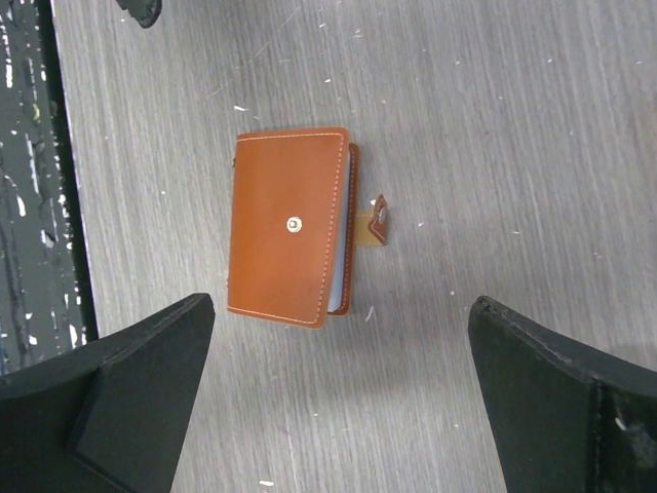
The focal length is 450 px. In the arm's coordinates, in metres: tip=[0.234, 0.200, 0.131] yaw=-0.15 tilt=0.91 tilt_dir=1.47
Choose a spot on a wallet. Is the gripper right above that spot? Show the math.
Wallet: pixel (301, 226)
Going straight down, the gripper lands at: (353, 289)
Gap right in the picture ≈ -0.025 m
Gap up in the picture ≈ 0.034 m
Picture right, in the arm's axes = (cos(yaw), sin(yaw)) = (cos(-0.15), sin(-0.15)) = (0.989, -0.149)
Picture up, in the arm's axes = (-sin(yaw), cos(yaw)) = (0.149, 0.989)
Move = gap right · picture right + gap up · picture up = -0.025 · (0.989, -0.149) + 0.034 · (0.149, 0.989) = (-0.020, 0.037) m
Target = tip + move = (0.234, 0.200) + (-0.020, 0.037) = (0.214, 0.237) m
Distance to move = √((-0.020)² + 0.037²) = 0.042 m
Lined up (within 0.02 m)? 0.042 ≥ 0.02, so no
